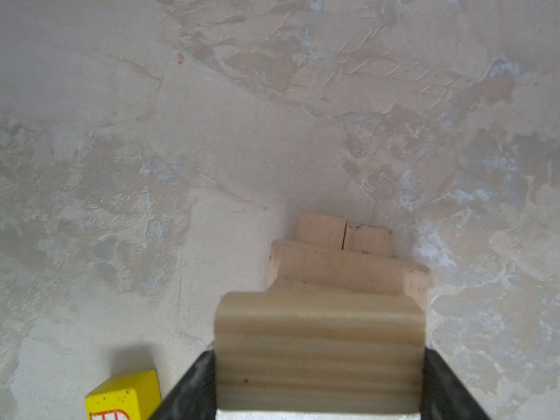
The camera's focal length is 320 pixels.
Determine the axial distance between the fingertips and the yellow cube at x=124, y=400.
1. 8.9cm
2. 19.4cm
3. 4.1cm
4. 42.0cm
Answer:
3. 4.1cm
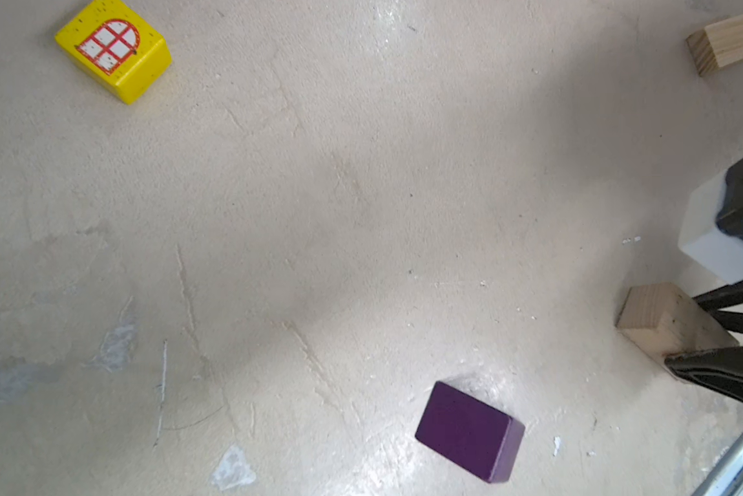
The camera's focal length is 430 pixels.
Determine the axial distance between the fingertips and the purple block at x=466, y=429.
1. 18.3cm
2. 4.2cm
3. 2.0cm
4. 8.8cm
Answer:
4. 8.8cm
